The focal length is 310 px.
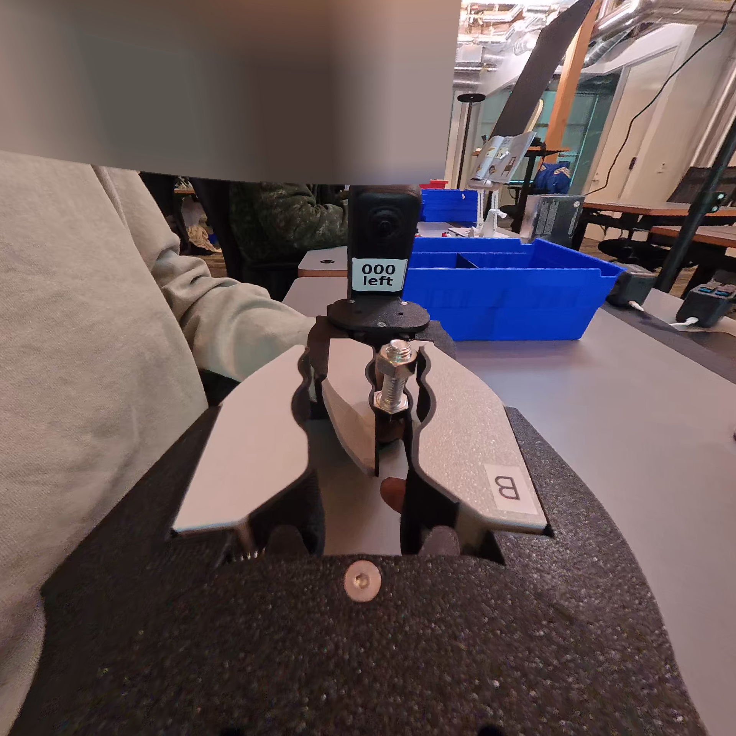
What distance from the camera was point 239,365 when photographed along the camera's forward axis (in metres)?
0.293

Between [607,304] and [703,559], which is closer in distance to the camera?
[703,559]

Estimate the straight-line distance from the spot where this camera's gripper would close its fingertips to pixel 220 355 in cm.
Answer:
20.3

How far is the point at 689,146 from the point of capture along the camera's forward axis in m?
4.287

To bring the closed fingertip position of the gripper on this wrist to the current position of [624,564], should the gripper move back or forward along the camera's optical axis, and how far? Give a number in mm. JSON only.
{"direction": "back", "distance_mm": 88}

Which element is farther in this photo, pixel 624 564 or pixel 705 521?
pixel 705 521

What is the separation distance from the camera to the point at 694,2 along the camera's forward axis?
3253 mm

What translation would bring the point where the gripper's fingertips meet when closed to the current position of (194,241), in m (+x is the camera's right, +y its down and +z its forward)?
(-1.820, -1.318, 3.098)

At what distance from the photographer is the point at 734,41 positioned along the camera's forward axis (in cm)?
373.3

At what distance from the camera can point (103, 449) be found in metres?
0.188

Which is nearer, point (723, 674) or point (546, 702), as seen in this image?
point (546, 702)

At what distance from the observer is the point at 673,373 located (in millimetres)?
370

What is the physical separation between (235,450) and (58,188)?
0.774 feet

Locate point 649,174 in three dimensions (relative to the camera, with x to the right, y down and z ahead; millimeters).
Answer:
(4101, -2823, 4498)

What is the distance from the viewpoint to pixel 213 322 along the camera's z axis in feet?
1.003

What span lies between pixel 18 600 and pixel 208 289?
10.89 inches

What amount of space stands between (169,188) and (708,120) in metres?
6.501

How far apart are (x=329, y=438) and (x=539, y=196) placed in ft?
2.591

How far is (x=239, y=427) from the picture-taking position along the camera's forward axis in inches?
3.31

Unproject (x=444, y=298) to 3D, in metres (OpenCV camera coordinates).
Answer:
(0.096, -0.087, 0.386)

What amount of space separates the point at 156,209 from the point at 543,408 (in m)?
0.430

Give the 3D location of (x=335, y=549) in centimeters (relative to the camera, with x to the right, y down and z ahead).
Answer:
(-2.0, 11.2, 19.0)

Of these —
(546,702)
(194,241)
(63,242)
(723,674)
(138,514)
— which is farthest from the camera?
(194,241)

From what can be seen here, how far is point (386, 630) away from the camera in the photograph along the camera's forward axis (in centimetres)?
4.5

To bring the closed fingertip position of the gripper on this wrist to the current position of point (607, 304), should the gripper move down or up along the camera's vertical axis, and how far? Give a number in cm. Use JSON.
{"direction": "up", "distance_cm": 10.8}

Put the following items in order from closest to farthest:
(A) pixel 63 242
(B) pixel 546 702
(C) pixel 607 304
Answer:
(B) pixel 546 702 → (A) pixel 63 242 → (C) pixel 607 304
